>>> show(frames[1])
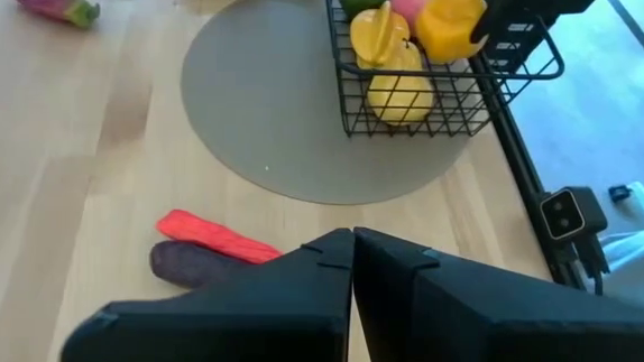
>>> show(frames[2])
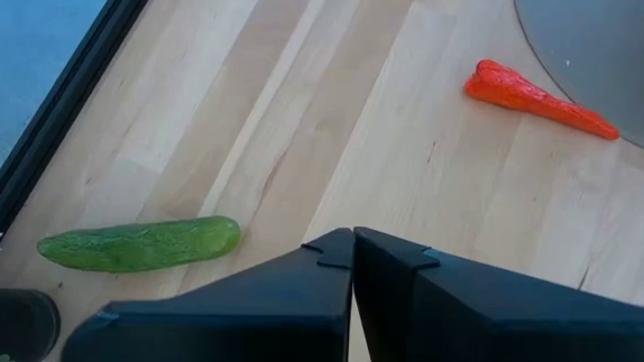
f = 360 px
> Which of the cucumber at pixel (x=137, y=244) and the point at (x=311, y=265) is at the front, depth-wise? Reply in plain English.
The point at (x=311, y=265) is nearer.
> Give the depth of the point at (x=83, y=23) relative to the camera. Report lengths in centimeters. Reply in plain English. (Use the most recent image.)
Somewhere near 35.2 cm.
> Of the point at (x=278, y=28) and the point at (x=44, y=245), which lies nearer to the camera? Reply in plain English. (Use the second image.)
The point at (x=44, y=245) is closer.
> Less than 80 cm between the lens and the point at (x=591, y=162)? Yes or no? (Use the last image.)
Yes.
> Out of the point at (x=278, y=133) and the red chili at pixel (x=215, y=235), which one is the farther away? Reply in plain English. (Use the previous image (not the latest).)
That's the point at (x=278, y=133).
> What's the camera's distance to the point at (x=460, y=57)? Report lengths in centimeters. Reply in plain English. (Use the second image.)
About 35.7 cm.
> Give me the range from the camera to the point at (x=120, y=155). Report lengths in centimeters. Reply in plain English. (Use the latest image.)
Roughly 33.4 cm from the viewpoint.
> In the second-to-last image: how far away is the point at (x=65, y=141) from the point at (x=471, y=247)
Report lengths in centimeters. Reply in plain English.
About 45.7 cm apart.
